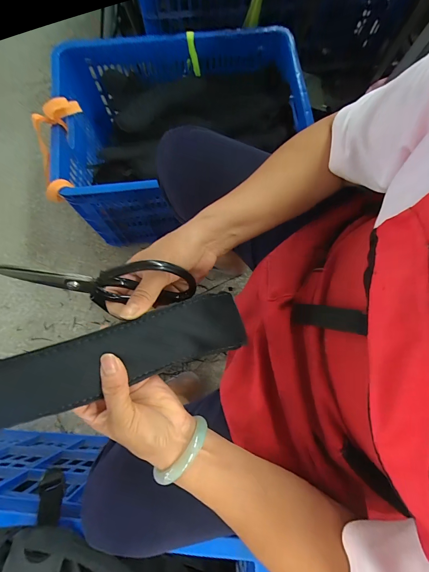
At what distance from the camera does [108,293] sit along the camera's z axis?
0.29m

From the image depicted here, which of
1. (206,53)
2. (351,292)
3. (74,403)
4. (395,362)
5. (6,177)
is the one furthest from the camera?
(6,177)

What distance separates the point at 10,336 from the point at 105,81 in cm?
75.0

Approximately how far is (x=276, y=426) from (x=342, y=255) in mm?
220

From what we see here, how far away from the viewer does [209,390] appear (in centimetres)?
60.6

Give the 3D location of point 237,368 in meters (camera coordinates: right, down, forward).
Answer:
(0.033, 0.115, 0.392)

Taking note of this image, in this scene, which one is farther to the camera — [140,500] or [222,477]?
[140,500]

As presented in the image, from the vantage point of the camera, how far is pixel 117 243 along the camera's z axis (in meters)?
0.85

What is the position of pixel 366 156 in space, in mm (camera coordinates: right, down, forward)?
(155, -132, 286)

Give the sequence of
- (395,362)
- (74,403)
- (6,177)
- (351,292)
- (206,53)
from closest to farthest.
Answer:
(395,362), (74,403), (351,292), (206,53), (6,177)

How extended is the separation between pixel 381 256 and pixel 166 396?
0.795 feet

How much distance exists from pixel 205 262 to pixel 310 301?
13.2cm

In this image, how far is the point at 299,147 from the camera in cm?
33.8

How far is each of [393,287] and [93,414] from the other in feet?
0.94

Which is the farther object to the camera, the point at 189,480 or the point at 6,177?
the point at 6,177

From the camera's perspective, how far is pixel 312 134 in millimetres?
341

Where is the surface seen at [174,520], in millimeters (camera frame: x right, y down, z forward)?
(-44, 257, 308)

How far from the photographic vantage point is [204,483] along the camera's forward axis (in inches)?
10.47

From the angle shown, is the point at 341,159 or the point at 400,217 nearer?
the point at 400,217

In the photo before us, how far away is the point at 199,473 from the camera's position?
0.27 metres

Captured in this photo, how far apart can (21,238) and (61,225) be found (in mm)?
125

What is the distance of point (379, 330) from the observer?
22.2 centimetres

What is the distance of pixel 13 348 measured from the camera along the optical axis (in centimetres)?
79.3
